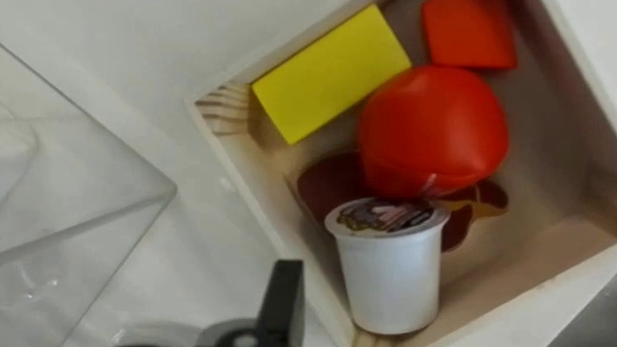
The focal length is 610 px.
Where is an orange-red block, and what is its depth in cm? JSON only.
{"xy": [470, 17], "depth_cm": 22.5}
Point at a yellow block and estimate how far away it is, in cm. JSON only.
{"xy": [331, 73], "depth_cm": 24.2}
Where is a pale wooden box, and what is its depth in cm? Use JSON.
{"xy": [548, 257], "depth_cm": 24.4}
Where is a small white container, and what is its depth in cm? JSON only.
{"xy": [393, 278], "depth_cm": 23.0}
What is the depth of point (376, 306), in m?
0.236
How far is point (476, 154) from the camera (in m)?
0.222
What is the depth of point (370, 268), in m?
0.230
